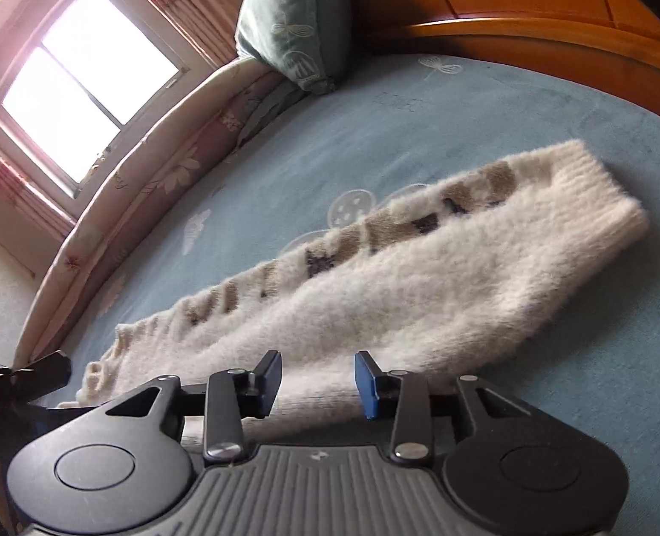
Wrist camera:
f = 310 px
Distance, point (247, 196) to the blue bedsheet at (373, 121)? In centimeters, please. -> 22 centimeters
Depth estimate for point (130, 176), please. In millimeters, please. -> 738 millimeters
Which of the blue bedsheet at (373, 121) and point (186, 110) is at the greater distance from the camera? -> point (186, 110)
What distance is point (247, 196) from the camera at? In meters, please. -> 0.47 meters
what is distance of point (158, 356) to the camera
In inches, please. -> 12 inches
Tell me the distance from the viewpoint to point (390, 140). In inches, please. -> 13 inches
